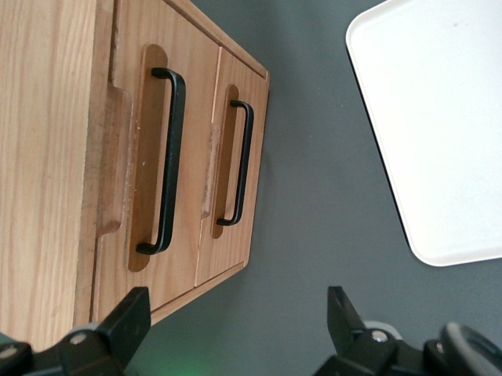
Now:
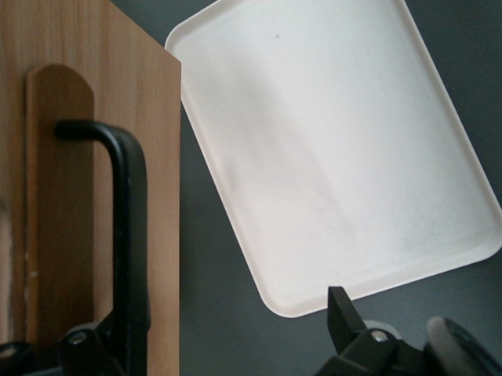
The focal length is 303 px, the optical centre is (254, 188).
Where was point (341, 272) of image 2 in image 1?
[490, 233]
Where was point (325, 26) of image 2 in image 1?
out of view
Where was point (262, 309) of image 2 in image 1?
[406, 257]
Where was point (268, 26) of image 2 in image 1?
[448, 15]
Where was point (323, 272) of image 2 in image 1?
[471, 232]
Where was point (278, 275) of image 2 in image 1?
[426, 229]
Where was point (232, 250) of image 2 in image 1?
[385, 205]
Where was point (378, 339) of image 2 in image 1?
on the gripper
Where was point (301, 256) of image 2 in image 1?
[451, 215]
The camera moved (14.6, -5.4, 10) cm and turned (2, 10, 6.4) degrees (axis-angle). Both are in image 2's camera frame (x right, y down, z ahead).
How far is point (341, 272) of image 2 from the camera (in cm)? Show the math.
Match in image 1: (490, 233)
Lens distortion: small
With the camera's turn undone = (490, 233) rotated by (-2, -10, -6.4) degrees = (419, 217)
Parallax in x = 419 - 341 = 78 px
Pixels from centre = 419 - 254 = 165 px
Depth = (focal length · move right - pixels from centre · move ahead) / parallax = (303 · 14.6 - 165 · 10) / 78 = (4423.8 - 1650) / 78 = 2773.8 / 78 = 35.6 cm
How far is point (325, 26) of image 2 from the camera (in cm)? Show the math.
Match in image 1: out of view, so can't triangulate
Depth ≈ 34.1 cm
